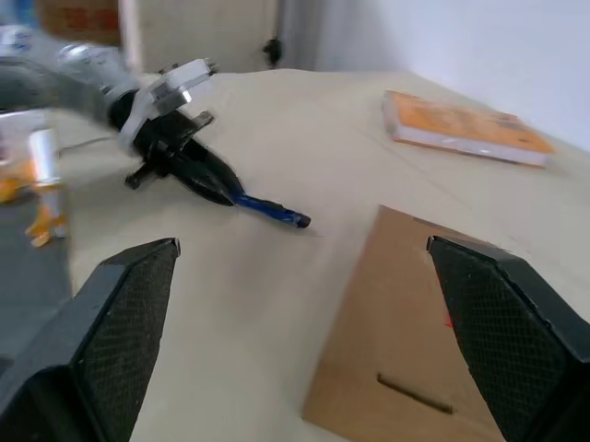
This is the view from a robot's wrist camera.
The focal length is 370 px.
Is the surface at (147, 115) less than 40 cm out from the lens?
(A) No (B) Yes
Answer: (B) Yes
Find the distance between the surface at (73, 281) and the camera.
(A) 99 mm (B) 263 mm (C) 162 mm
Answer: (B) 263 mm
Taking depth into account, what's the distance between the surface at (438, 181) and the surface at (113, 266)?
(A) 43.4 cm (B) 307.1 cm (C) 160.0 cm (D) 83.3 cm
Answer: (A) 43.4 cm
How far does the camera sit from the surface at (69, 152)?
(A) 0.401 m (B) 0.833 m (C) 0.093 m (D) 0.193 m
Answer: (A) 0.401 m
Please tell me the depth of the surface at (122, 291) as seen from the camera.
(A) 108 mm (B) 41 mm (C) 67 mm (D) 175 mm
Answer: (C) 67 mm
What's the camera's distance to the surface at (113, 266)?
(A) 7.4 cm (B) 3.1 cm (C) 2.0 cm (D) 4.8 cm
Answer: (A) 7.4 cm
